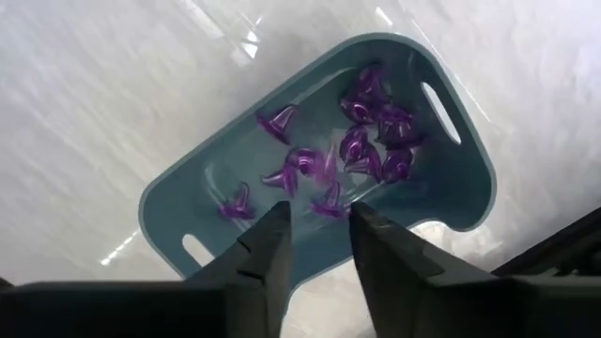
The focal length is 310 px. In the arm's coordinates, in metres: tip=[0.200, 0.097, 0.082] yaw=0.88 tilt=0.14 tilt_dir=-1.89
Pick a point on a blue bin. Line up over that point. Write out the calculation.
Blue bin: pixel (445, 193)
Going straight down, the gripper lands at: (335, 142)
Offset right in the picture ~ 0.058 m
Offset up in the picture ~ -0.014 m
Picture right, in the arm's axes = (cos(yaw), sin(yaw)) = (cos(0.88), sin(0.88)) = (0.637, 0.771)
Picture up, in the arm's axes = (-sin(yaw), cos(yaw)) = (-0.771, 0.637)
Move = offset right * picture right + offset up * picture up = 0.058 * (0.637, 0.771) + (-0.014) * (-0.771, 0.637) = (0.048, 0.036) m
Goal = tip + move = (0.200, 0.097) + (0.048, 0.036) = (0.248, 0.133) m
Length of the move = sqrt(0.048**2 + 0.036**2) = 0.060 m
Lined up before the move (within 0.02 m)? 0.060 >= 0.02, so no
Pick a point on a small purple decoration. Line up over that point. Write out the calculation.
Small purple decoration: pixel (235, 209)
Going straight down, the gripper lands at: (335, 142)
Offset right in the picture ~ -0.063 m
Offset up in the picture ~ -0.047 m
Picture right, in the arm's axes = (cos(yaw), sin(yaw)) = (cos(0.88), sin(0.88)) = (0.637, 0.771)
Picture up, in the arm's axes = (-sin(yaw), cos(yaw)) = (-0.771, 0.637)
Move = offset right * picture right + offset up * picture up = -0.063 * (0.637, 0.771) + (-0.047) * (-0.771, 0.637) = (-0.004, -0.079) m
Goal = tip + move = (0.200, 0.097) + (-0.004, -0.079) = (0.196, 0.018) m
Length of the move = sqrt((-0.004)**2 + (-0.079)**2) = 0.079 m
Lined up before the move (within 0.02 m)? 0.079 >= 0.02, so no
